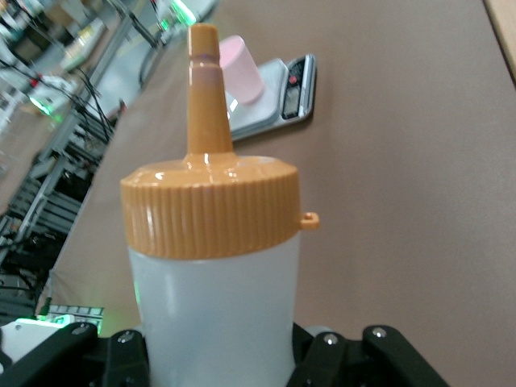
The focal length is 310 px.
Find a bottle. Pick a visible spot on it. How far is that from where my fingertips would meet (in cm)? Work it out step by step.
Where the fingertips would meet: pixel (239, 308), depth ≈ 16.4 cm
Bottle: pixel (214, 218), depth ≈ 8.1 cm
Ahead = object depth − fingertip depth = 8.1 − 16.4 = -8.3 cm
Right of the fingertips ≈ -0.1 cm
Down from the fingertips ≈ -5.4 cm
Straight-line distance = √(ahead² + right² + down²) = √((-8.3)² + (-0.1)² + (-5.4)²) = 9.9 cm
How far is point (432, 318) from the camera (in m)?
0.28
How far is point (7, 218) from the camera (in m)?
1.24
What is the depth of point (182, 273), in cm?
8.6
